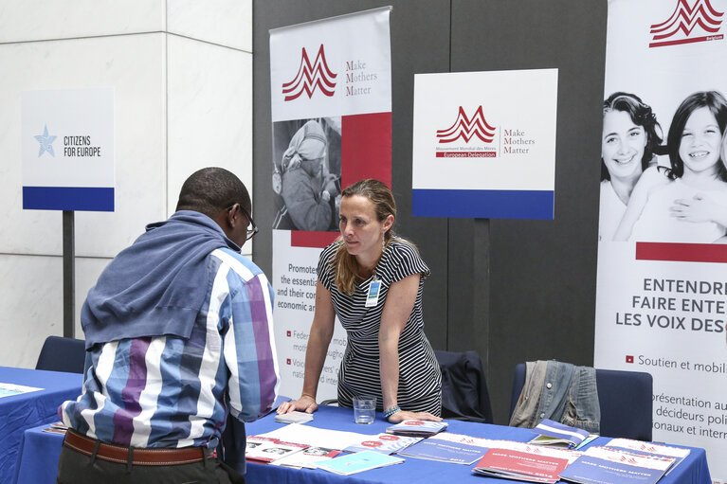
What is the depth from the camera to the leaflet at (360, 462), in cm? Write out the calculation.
Edge pixels: (317, 467), (403, 459)
Real span across the line of sight ≈ 23.6 cm
Span in the image = sqrt((403 - 317)^2 + (467 - 459)^2) = 86 px
Focal length ≈ 770 px
Distance = focal length * real span / span in the image = 770 * 23.6 / 86 = 211.3 cm
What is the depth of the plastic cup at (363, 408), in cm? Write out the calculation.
Edge pixels: (364, 396), (364, 424)
Real span across the line of sight ≈ 9.3 cm
Span in the image = 424 - 396 = 28 px
Distance = focal length * real span / span in the image = 770 * 9.3 / 28 = 255.8 cm
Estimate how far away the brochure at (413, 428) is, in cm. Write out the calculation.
Edge pixels: (386, 428), (445, 430)
Real span across the line of sight ≈ 18.4 cm
Span in the image = sqrt((445 - 386)^2 + (430 - 428)^2) = 59 px
Distance = focal length * real span / span in the image = 770 * 18.4 / 59 = 240.1 cm
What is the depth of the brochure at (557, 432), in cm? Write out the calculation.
Edge pixels: (534, 428), (590, 436)
Real span across the line of sight ≈ 17.6 cm
Span in the image = sqrt((590 - 534)^2 + (436 - 428)^2) = 57 px
Distance = focal length * real span / span in the image = 770 * 17.6 / 57 = 237.8 cm
